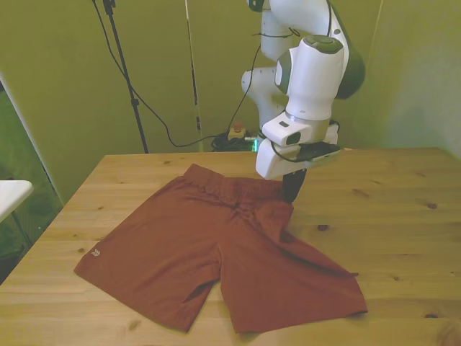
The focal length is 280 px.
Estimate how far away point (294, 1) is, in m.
0.627
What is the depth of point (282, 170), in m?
0.565
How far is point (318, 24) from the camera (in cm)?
64.1
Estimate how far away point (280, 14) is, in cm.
66.2
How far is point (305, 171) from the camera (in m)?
0.622
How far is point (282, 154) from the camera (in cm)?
54.5
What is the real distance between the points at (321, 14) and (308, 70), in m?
0.251
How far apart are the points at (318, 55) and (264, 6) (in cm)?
46.9
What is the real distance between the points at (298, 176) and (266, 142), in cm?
13.3
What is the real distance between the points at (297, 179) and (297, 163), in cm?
5.8
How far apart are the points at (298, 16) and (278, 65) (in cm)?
18.8
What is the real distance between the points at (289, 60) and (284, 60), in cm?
1.0
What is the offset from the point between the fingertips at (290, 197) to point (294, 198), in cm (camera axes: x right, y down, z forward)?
0.8, 0.1, -0.9
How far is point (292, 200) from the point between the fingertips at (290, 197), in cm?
1.2
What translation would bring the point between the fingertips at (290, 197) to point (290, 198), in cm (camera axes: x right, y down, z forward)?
-0.4, 0.0, -1.8
